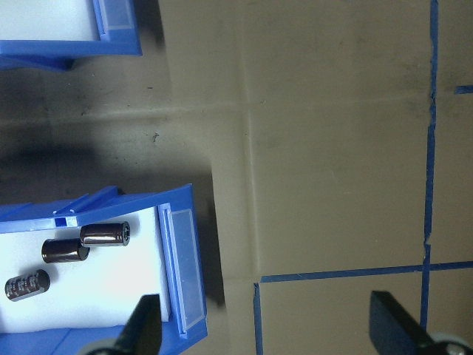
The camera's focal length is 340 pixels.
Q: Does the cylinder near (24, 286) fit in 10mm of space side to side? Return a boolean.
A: false
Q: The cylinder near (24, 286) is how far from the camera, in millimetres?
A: around 420mm
